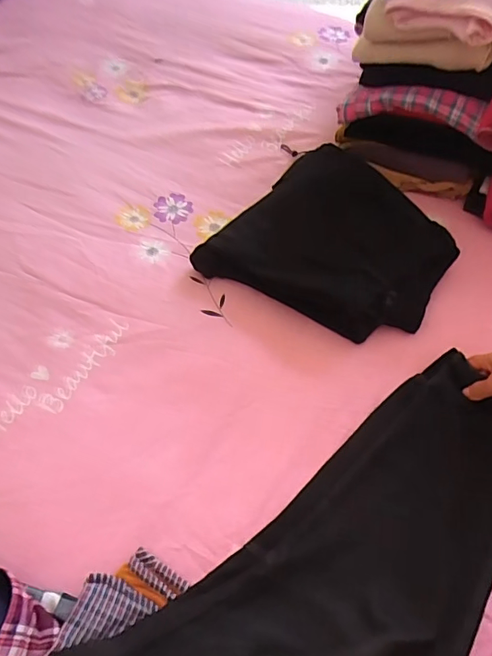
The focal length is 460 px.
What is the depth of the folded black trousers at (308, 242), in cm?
74.3
